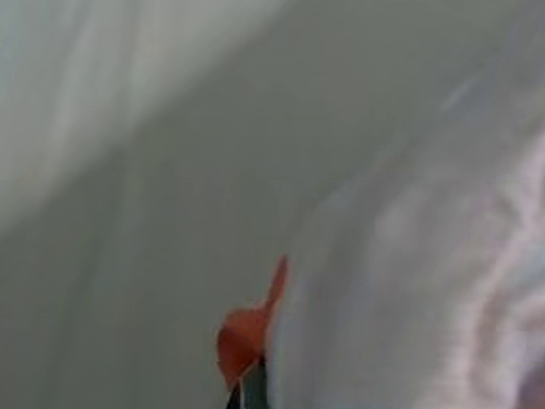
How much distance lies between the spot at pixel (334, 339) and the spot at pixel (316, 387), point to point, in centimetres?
About 0.5cm
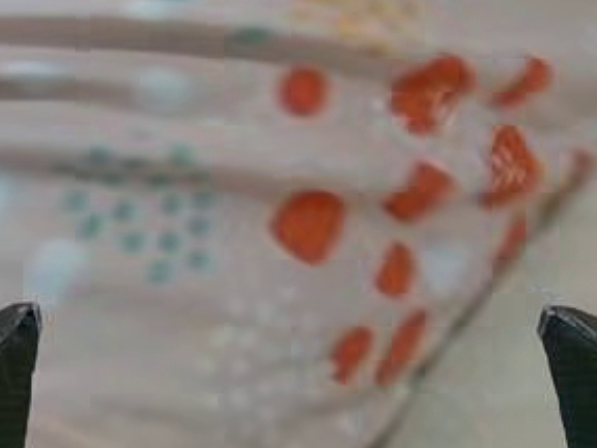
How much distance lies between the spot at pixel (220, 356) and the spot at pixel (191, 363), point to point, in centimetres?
About 1.1cm
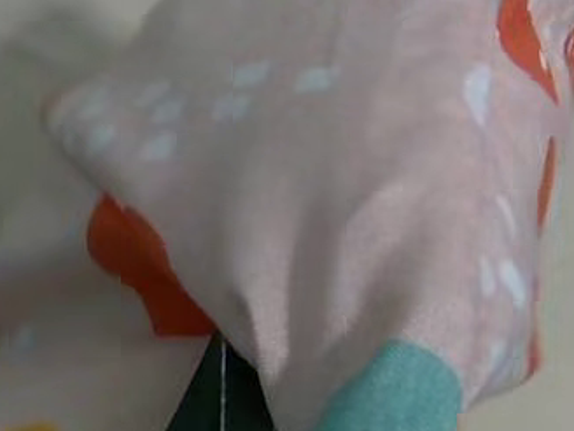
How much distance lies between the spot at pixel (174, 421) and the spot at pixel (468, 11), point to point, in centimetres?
About 10.4cm
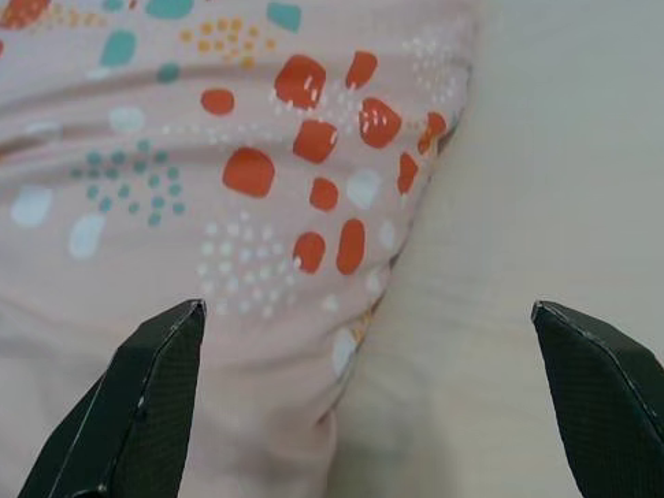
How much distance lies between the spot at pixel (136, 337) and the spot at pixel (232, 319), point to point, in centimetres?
About 16.7cm
